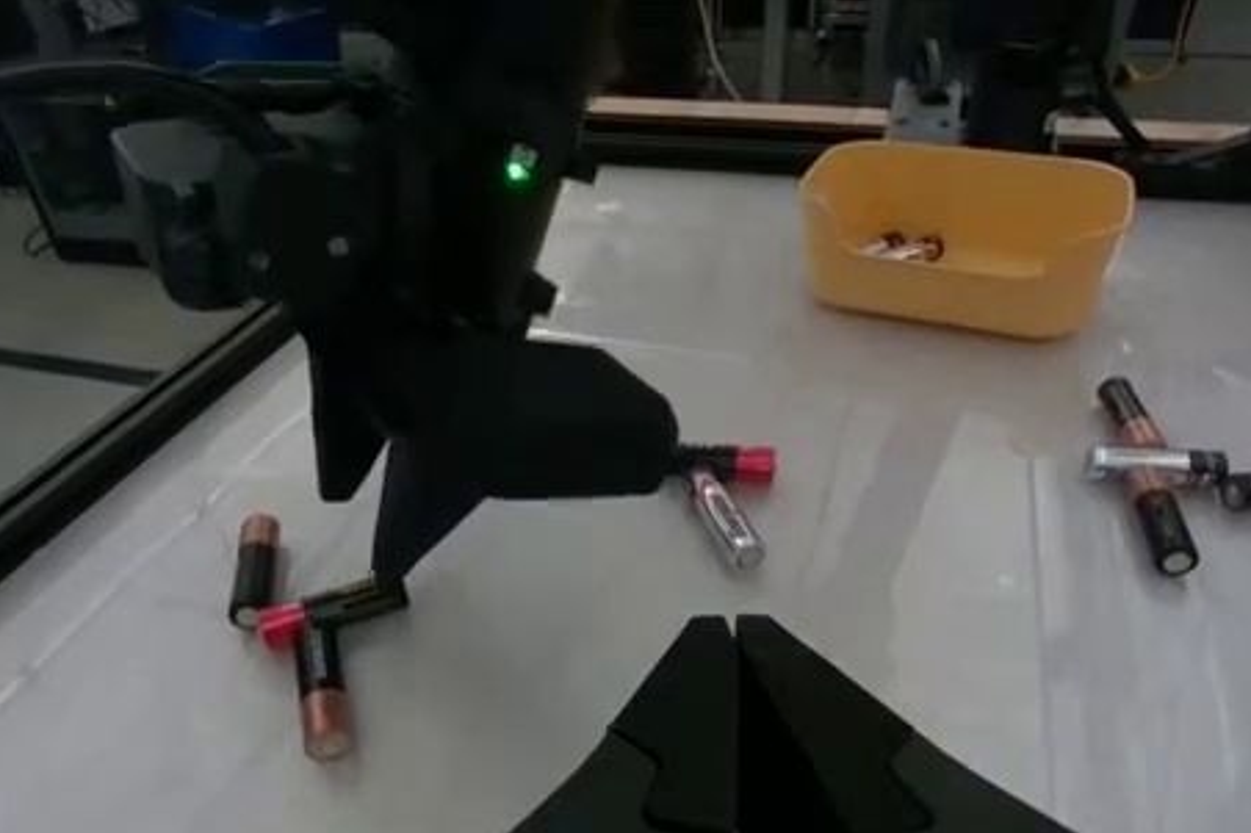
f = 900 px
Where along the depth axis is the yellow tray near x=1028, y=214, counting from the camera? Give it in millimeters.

around 483 mm

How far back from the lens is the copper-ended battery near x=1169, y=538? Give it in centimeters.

around 31.0 cm

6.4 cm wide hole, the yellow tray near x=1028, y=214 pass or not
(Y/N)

N

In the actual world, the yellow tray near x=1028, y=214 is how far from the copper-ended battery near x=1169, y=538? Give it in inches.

around 9.5 in

